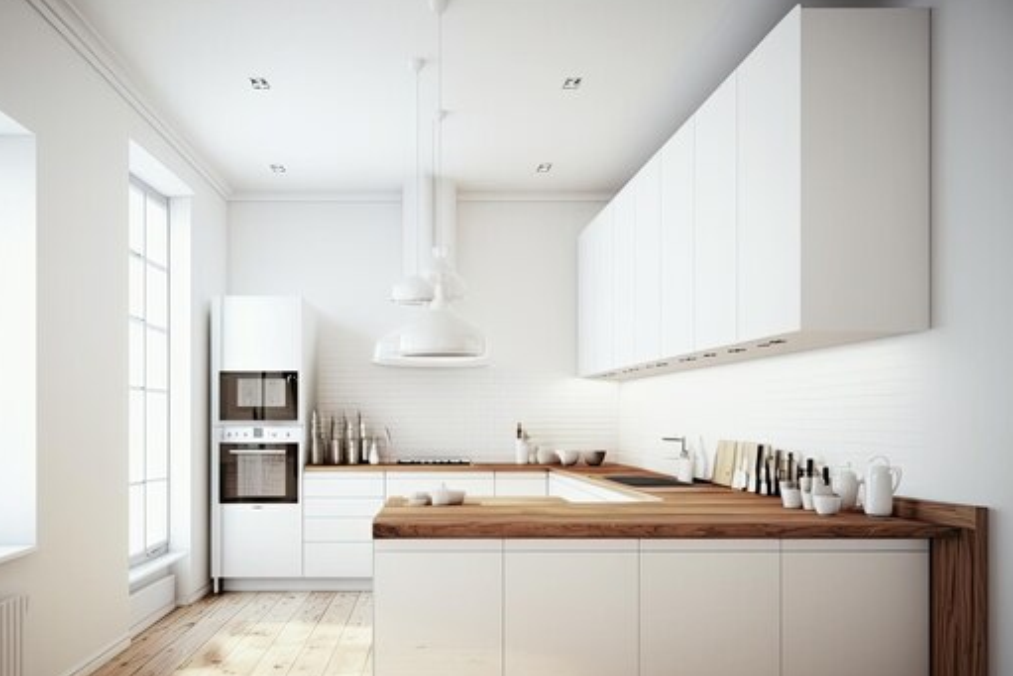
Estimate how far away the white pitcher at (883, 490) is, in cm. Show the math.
Endpoints: (884, 457), (870, 516)
True size ≈ 22.2 cm
Size in pixels = √((884 - 870)² + (516 - 457)²) = 61 px
Focal length ≈ 760 px
Distance = focal length × true size / size in pixels = 760 × 22.2 / 61 = 276.6 cm
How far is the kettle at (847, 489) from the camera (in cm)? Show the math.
Endpoints: (844, 464), (848, 509)
True size ≈ 17.6 cm
Size in pixels = √((848 - 844)² + (509 - 464)²) = 45 px
Distance = focal length × true size / size in pixels = 760 × 17.6 / 45 = 297.2 cm
